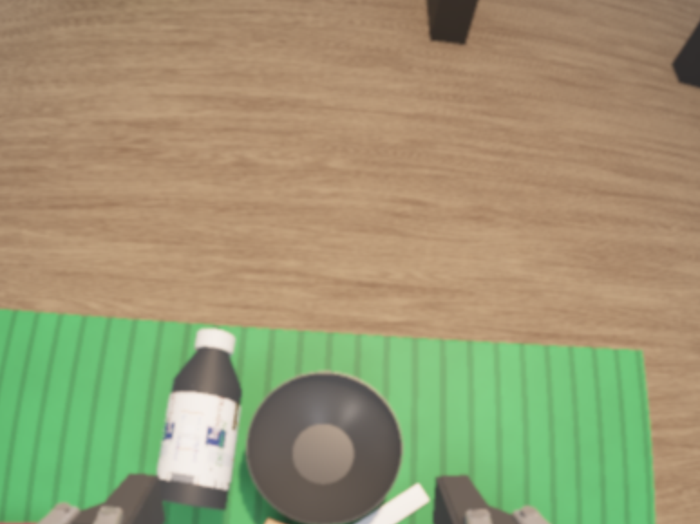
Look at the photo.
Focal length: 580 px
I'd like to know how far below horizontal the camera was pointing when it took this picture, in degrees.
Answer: 63
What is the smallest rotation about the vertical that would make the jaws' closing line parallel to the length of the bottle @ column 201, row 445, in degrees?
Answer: 84
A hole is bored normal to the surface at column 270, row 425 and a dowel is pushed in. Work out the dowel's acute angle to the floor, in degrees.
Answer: 41
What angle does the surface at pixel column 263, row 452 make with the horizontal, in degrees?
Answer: 50
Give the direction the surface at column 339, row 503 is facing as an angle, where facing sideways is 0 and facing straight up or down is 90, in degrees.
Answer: 45
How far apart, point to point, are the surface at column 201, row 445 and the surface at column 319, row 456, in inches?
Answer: 3.8
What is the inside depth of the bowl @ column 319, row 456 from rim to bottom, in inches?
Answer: 1.5
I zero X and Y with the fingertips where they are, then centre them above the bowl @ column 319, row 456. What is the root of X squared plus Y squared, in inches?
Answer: 2.1
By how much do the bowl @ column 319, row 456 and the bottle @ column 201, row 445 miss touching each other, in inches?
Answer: 0.5
